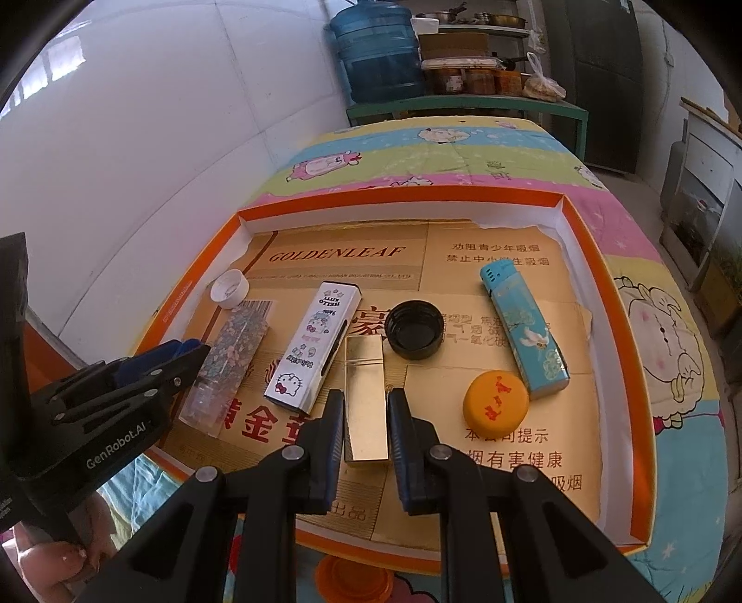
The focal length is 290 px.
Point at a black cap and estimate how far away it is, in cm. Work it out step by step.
Location: (413, 329)
Endpoints: (384, 330), (444, 330)
Size in the image = 444 - 384 = 60 px
True size ≈ 3.0 cm
Distance = focal length · true size / size in the image = 290 · 3.0 / 60 = 14.5 cm
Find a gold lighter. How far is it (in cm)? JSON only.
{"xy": [365, 399], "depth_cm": 11.8}
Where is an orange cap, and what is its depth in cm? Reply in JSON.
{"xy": [495, 400], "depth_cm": 11.0}
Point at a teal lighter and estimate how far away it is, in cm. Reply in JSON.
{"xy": [523, 329], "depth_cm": 12.7}
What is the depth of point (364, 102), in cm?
74.8
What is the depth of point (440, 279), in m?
0.173
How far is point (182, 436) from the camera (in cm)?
14.4
